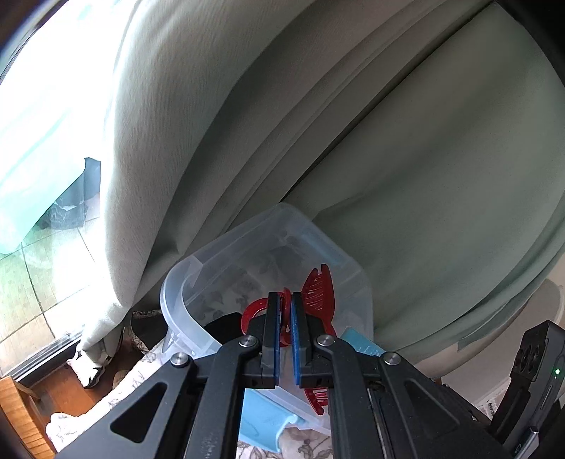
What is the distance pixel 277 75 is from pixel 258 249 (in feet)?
1.079

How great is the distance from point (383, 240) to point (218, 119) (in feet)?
1.172

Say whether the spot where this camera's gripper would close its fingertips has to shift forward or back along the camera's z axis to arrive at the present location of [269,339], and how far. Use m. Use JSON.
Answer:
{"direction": "back", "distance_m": 0.044}

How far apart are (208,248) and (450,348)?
0.698 meters

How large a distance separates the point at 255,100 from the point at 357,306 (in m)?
0.295

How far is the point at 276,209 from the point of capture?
0.335 m

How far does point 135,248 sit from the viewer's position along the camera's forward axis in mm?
142

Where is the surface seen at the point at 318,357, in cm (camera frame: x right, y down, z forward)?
(1.5, 4.7, 7.8)

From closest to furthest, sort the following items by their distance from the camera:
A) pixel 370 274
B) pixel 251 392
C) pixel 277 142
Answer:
pixel 251 392
pixel 277 142
pixel 370 274

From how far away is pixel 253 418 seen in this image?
0.124 m

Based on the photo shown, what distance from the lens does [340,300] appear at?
1.137ft

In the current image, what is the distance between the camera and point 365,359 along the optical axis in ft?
0.230

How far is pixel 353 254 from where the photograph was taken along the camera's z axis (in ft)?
1.381

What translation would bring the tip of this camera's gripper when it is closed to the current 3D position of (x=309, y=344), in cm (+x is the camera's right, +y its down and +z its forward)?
(1.3, 0.8, -4.7)

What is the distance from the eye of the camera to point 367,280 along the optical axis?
0.336m

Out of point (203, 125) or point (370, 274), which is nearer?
point (203, 125)

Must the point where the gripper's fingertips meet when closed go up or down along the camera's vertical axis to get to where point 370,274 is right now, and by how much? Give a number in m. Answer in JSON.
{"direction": "down", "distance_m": 0.033}

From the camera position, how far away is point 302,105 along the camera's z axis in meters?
0.212

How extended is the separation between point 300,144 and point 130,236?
0.281 metres

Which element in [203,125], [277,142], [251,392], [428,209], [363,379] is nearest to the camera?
[363,379]

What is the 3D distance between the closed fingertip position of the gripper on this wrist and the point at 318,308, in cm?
3.6

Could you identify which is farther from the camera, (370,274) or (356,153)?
(370,274)

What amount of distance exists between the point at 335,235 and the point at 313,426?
35.3 centimetres

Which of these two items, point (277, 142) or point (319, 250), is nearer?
point (277, 142)

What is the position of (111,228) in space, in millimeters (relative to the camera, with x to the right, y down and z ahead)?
(-114, -9, 113)

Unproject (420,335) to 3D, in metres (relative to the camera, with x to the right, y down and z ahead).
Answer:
(0.348, 0.233, 0.418)

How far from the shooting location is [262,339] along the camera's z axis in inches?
3.46
